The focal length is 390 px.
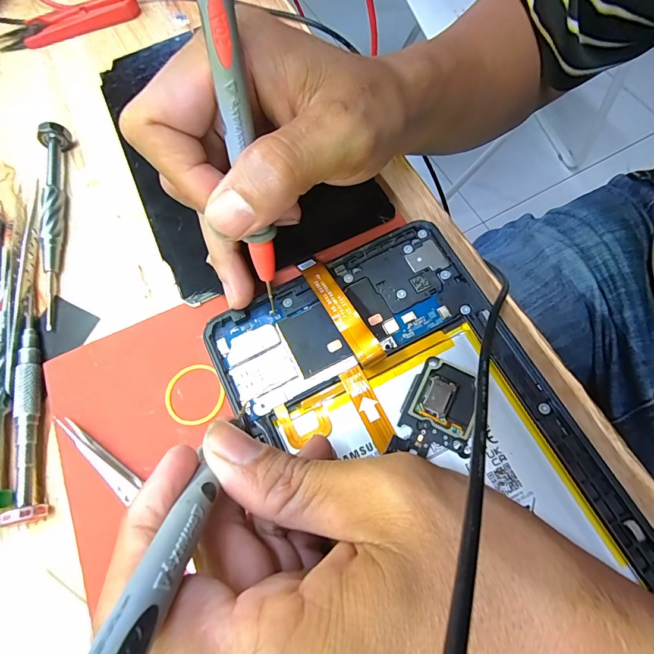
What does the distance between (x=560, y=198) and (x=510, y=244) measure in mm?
917

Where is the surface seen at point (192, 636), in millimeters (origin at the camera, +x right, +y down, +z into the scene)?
(-27, 62, 78)

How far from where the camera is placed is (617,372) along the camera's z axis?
0.33 m

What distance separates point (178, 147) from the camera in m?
0.13

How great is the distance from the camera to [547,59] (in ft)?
0.93

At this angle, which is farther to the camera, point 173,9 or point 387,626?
point 173,9

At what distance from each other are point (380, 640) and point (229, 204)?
0.408 ft

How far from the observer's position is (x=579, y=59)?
0.873ft

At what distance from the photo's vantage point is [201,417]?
6.91 inches

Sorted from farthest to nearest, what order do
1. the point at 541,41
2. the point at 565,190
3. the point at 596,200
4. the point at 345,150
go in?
the point at 565,190 → the point at 596,200 → the point at 541,41 → the point at 345,150

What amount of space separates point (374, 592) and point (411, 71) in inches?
7.89

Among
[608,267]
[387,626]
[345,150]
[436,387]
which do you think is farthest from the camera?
[608,267]

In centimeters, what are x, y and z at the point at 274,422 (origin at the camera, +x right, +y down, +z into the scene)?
(-2.3, 4.2, 17.0)

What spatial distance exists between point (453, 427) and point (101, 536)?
0.495 ft

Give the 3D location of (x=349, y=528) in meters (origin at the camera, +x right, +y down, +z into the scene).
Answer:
(0.006, 0.052, 0.100)

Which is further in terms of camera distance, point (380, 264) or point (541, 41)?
point (541, 41)

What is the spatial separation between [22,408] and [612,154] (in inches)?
56.26

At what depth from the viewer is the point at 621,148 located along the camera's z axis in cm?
111.2

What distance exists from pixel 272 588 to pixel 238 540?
0.102 ft

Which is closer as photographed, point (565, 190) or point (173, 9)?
point (173, 9)

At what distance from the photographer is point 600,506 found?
0.15 meters

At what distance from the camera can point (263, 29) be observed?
0.407 feet

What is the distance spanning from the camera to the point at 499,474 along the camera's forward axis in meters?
0.16
